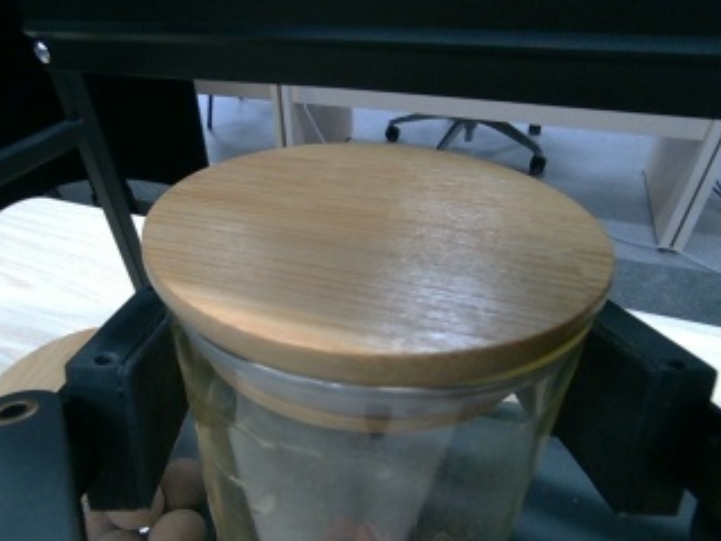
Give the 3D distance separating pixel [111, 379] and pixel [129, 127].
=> 145.8 centimetres
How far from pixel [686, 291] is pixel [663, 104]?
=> 142.3 centimetres
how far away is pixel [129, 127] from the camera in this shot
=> 131.8 centimetres
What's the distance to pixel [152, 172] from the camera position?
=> 140.1 centimetres
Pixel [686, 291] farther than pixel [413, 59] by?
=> 118.7 centimetres
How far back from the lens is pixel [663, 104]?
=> 14.6 centimetres
